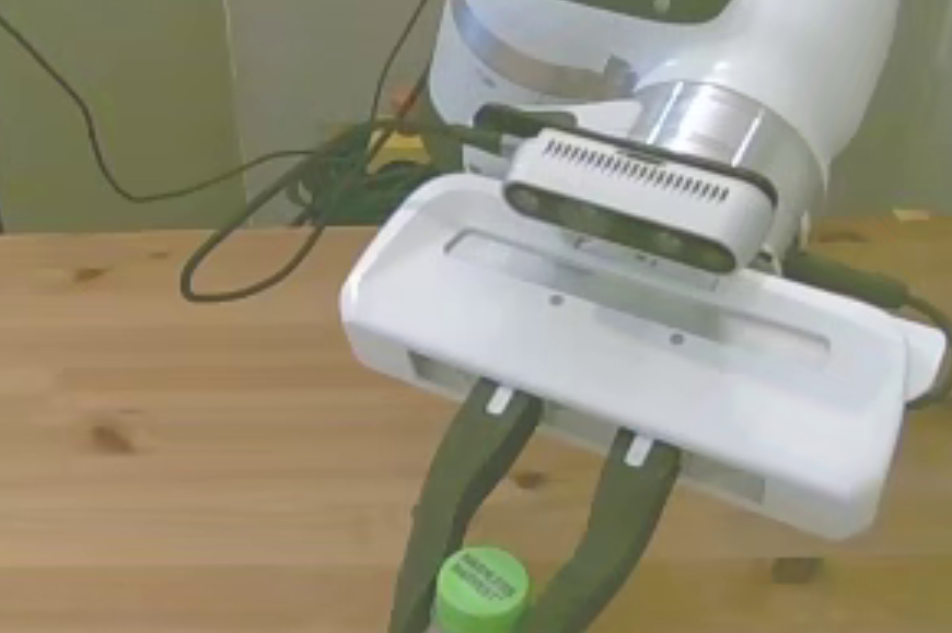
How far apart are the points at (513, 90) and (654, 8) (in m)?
0.074
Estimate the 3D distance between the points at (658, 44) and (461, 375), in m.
0.144
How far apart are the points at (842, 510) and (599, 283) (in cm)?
11.4
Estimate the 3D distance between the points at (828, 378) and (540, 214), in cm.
11.8
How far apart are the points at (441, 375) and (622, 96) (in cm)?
12.9
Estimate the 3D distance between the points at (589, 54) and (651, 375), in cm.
13.9
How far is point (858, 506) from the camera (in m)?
0.401
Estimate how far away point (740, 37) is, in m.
0.478
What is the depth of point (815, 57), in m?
0.476
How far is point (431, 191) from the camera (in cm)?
48.9
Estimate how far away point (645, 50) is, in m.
0.484
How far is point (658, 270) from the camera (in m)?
0.455
